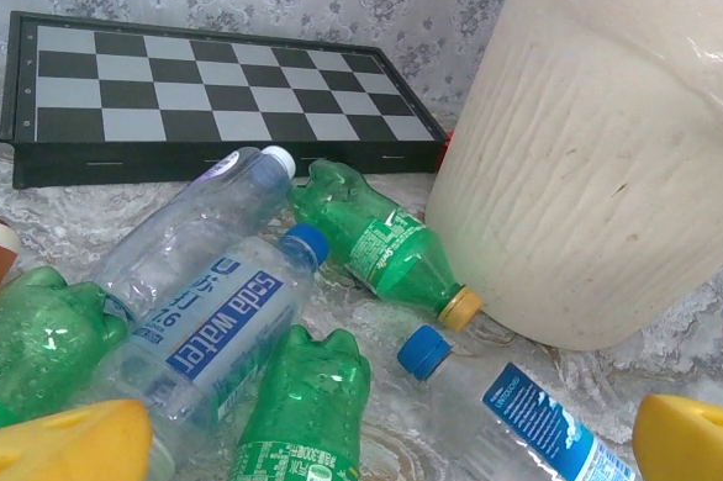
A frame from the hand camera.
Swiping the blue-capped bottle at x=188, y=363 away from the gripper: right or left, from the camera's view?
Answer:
Left
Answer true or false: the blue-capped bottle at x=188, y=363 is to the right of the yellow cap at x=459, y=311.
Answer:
False
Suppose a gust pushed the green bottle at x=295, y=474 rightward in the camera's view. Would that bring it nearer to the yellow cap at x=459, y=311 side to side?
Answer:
Yes
